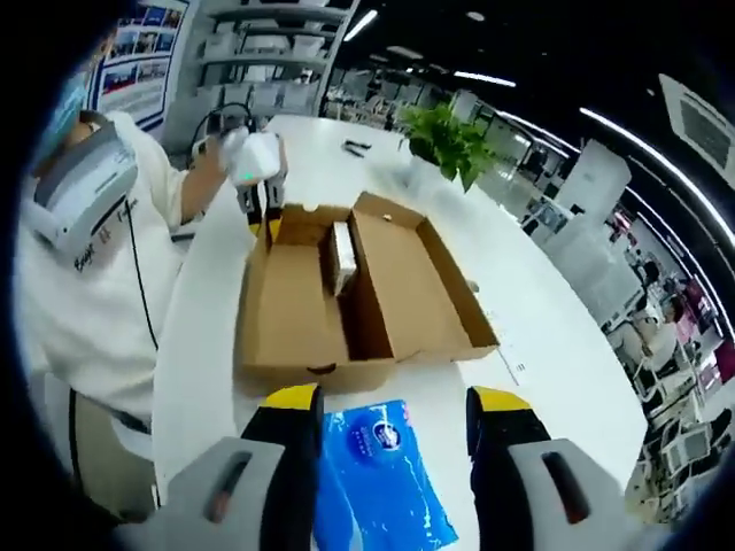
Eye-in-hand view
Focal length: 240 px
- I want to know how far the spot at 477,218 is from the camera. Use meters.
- It's 0.879 m away.
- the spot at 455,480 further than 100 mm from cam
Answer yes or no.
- Yes.
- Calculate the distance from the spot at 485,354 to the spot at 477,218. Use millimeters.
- It comes to 702 mm.
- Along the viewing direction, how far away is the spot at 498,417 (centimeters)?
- 7.5 cm or so.
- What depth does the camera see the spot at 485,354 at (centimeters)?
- 30.6 cm, roughly.
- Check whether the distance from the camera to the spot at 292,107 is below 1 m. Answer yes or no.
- No.
